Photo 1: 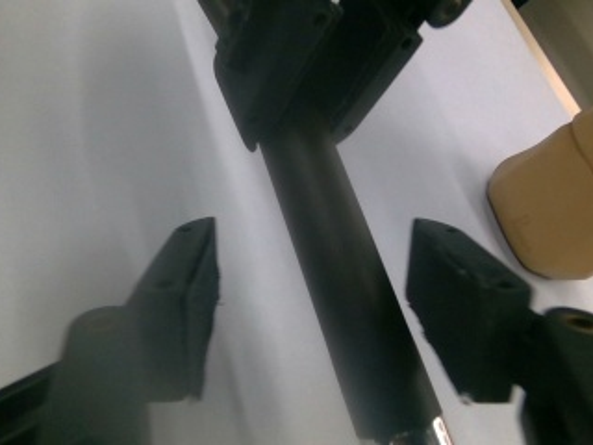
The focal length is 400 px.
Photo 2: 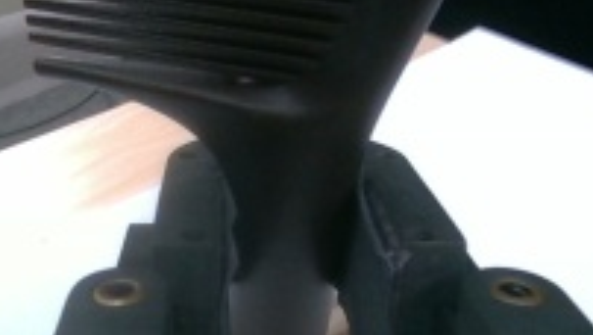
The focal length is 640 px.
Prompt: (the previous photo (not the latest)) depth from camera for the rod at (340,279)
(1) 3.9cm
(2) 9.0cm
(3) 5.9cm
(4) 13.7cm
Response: 2

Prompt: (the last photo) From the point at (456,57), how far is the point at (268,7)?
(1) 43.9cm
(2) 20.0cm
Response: 1

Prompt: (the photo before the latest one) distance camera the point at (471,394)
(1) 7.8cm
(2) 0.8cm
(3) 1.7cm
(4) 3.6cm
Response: 1

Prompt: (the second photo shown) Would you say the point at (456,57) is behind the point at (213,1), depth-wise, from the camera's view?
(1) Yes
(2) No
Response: 1

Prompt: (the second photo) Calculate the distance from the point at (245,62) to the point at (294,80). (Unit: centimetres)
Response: 0.6cm

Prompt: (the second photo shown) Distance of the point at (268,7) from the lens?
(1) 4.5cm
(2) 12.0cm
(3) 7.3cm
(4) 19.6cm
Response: 3

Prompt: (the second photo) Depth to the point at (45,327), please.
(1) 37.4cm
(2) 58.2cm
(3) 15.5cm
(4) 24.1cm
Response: 4

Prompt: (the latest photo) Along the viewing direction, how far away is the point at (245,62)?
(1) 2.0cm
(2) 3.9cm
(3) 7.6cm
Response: 3

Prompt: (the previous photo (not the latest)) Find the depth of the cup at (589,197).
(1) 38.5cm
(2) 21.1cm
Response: 2

